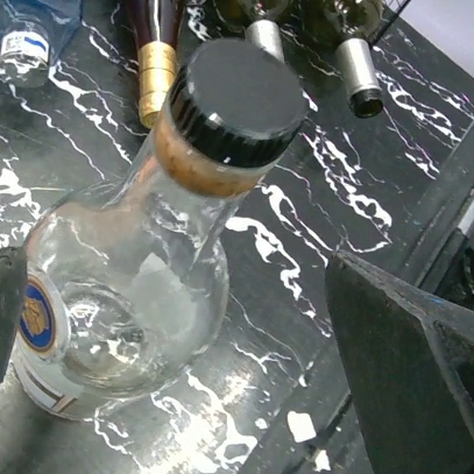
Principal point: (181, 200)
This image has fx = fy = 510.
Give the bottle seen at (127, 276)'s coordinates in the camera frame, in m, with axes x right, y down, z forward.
-0.017, 0.024, 0.159
